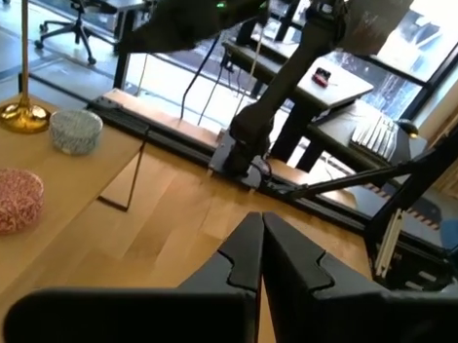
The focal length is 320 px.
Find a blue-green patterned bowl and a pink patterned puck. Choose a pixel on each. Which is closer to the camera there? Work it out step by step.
Blue-green patterned bowl: at (76, 125), depth ≈ 39.7 cm
Pink patterned puck: at (3, 191), depth ≈ 27.9 cm
Compare the depths: 27.9 < 39.7
Answer: pink patterned puck
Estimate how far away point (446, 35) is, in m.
2.94
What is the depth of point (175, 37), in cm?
37.1
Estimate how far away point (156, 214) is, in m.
0.57
